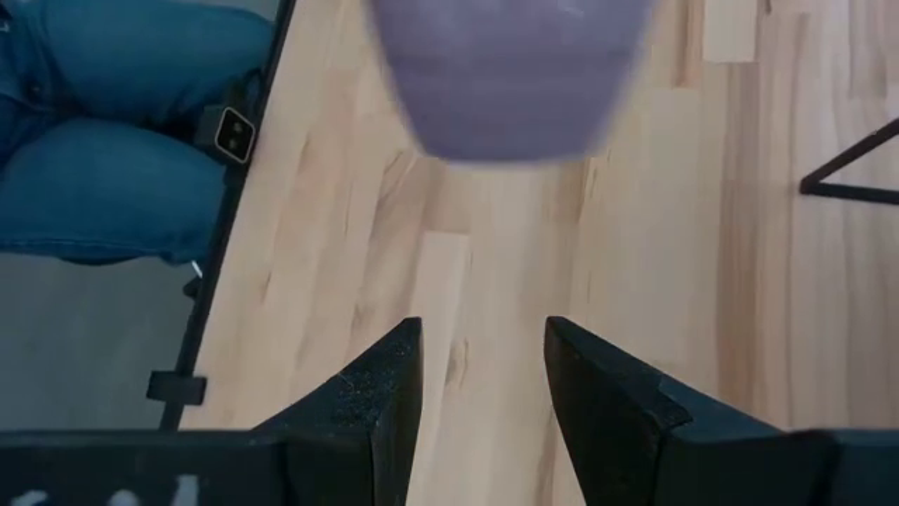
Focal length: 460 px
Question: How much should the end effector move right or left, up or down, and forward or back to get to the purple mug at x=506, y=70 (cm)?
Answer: 0.6 to the right, then 5.9 up, then 3.0 forward

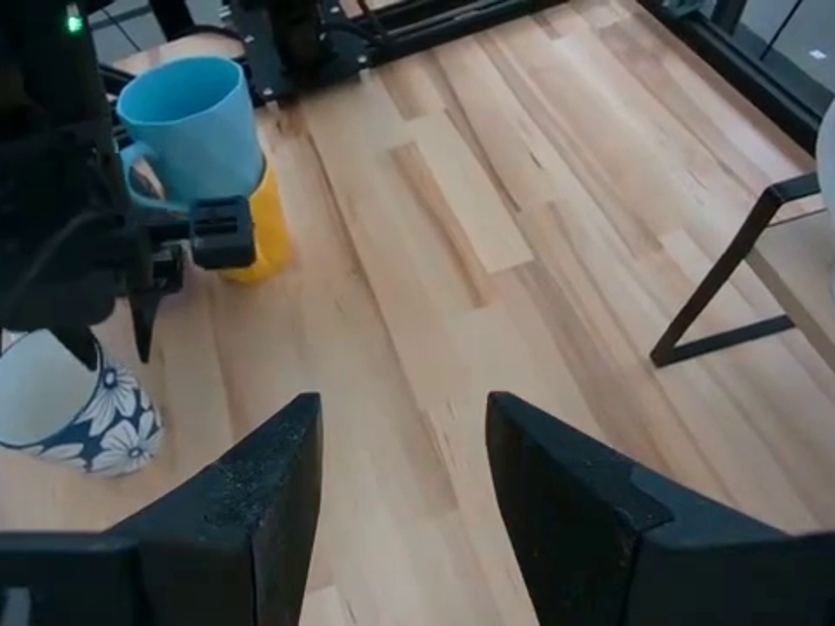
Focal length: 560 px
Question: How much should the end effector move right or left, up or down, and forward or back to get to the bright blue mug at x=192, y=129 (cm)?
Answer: 11.6 to the left, then 4.1 up, then 28.6 forward

